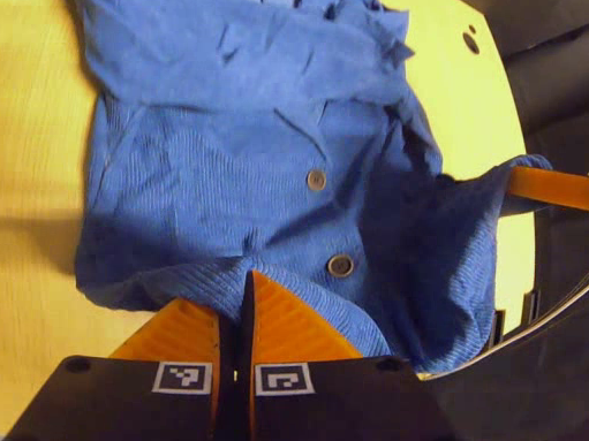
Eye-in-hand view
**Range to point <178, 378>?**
7.7cm, roughly.

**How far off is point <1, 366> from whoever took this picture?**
About 22.4cm from the camera.

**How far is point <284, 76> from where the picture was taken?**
About 33.3cm.

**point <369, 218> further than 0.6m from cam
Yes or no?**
No

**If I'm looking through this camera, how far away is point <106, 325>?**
It's about 27.6cm away.

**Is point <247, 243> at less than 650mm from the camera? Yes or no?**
Yes

